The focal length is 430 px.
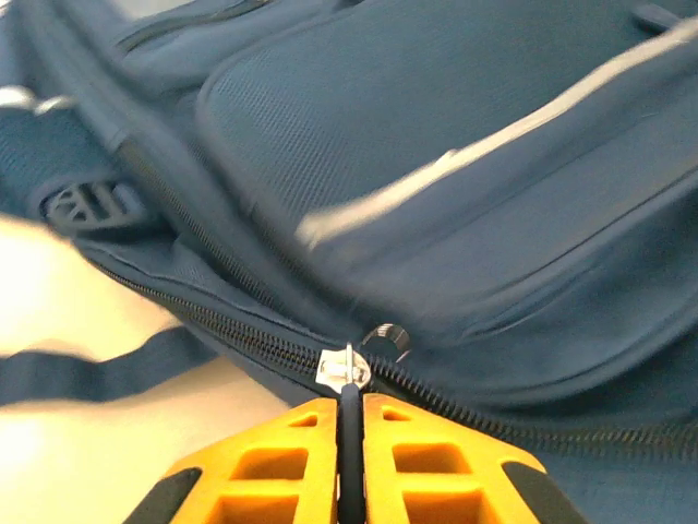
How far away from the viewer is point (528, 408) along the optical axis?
0.404 feet

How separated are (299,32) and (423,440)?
194mm

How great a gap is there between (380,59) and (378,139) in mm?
49

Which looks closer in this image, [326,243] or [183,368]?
[326,243]

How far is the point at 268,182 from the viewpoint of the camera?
15.7 centimetres

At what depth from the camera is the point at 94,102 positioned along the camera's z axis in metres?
0.192

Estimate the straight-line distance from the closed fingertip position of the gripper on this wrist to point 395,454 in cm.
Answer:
2.4

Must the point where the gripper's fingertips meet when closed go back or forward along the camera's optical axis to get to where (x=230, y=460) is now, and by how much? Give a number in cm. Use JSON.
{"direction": "back", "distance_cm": 2.8}

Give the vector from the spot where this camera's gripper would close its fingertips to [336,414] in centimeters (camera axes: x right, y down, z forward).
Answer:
(-0.2, -0.5, -1.3)

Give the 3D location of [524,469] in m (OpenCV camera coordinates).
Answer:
(0.026, 0.031, 0.061)

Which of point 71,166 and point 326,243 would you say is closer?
point 326,243

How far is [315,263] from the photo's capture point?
14.4 centimetres

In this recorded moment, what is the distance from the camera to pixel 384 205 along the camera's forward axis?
0.153m

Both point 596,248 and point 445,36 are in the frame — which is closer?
point 596,248

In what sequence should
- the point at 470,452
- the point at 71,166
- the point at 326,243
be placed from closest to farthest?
the point at 470,452
the point at 326,243
the point at 71,166

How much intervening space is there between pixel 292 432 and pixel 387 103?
14.7cm

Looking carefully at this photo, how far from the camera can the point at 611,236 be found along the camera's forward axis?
148 millimetres

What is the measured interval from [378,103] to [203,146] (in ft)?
0.246

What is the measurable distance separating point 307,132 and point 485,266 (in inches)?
3.41

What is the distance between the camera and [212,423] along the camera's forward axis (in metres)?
0.185

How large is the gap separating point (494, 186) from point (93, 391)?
0.196 m

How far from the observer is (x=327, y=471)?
6.3 centimetres

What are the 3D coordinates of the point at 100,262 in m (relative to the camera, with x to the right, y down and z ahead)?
(-0.088, 0.001, 0.152)

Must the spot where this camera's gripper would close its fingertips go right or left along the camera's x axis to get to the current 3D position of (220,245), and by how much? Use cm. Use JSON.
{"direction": "left", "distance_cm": 4.5}

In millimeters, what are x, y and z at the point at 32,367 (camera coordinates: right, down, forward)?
(-148, 51, 199)

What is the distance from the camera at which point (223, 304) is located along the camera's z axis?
126 mm

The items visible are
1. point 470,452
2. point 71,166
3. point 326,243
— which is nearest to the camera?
point 470,452
